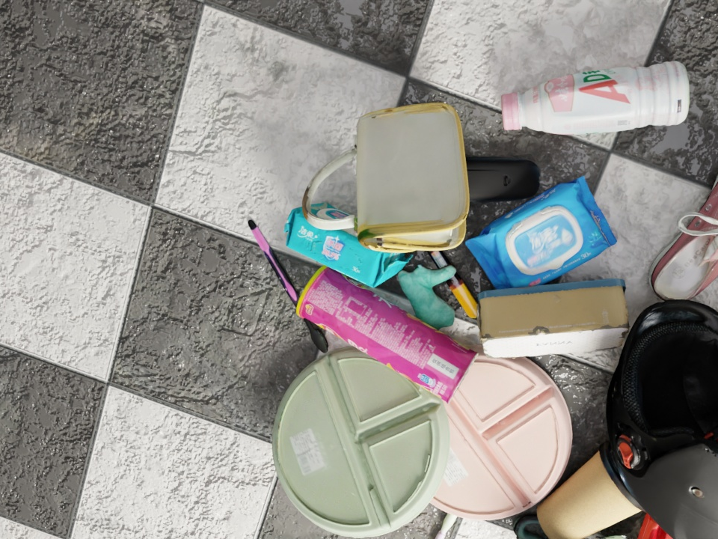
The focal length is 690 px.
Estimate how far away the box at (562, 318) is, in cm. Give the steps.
Edges: (479, 326), (627, 312)
Real span across the view ≈ 17.2 cm
Span in pixels = √((627 − 479)² + (326 − 312)²) = 149 px
Distance from the camera = focal length × real span ÷ span in pixels = 690 × 17.2 ÷ 149 = 79.7 cm
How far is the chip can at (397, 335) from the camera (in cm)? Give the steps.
Edges: (303, 288), (461, 380)
Real span across the view ≈ 21.6 cm
Span in pixels = √((461 − 303)² + (380 − 288)²) = 183 px
Distance from the camera = focal length × real span ÷ span in pixels = 690 × 21.6 ÷ 183 = 81.4 cm
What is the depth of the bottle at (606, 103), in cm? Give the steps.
Edges: (502, 112), (689, 91)
Real span across the view ≈ 20.7 cm
Span in pixels = √((689 − 502)² + (112 − 91)²) = 188 px
Distance from the camera = focal length × real span ÷ span in pixels = 690 × 20.7 ÷ 188 = 76.0 cm
